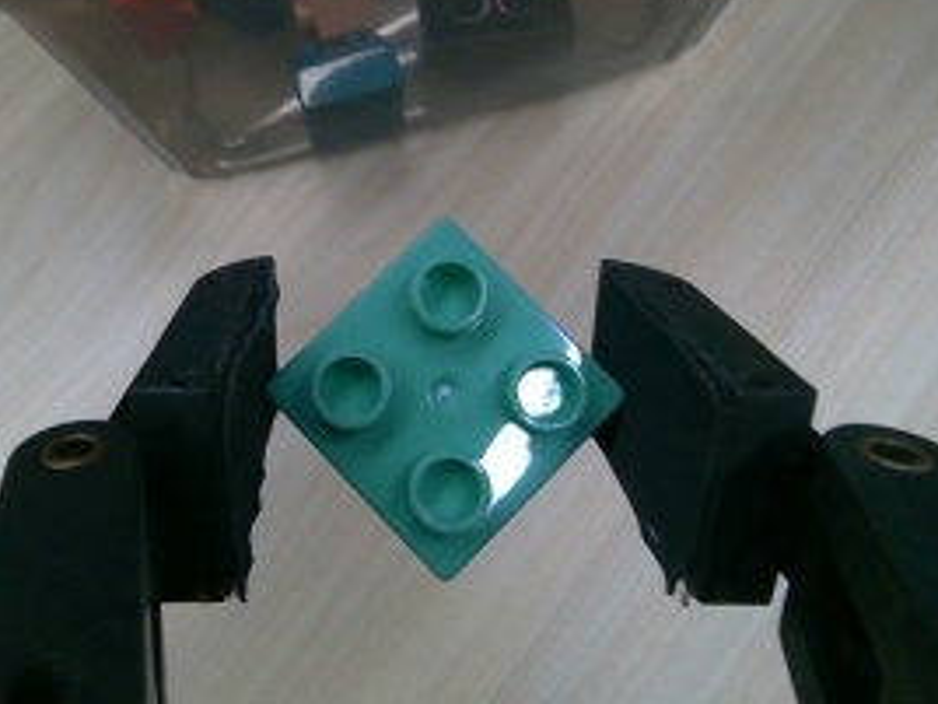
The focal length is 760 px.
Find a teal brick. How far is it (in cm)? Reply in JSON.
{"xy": [442, 394], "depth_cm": 9.1}
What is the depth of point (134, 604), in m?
0.05
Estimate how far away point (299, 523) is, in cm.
22.3
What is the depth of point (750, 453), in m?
0.07
